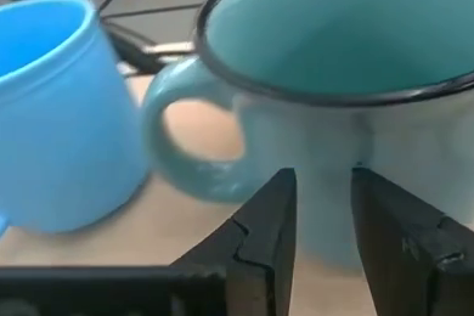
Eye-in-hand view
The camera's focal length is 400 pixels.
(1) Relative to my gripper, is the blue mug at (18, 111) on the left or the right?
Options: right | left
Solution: left
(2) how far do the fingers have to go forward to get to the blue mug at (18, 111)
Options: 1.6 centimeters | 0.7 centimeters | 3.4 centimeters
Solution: 3.4 centimeters
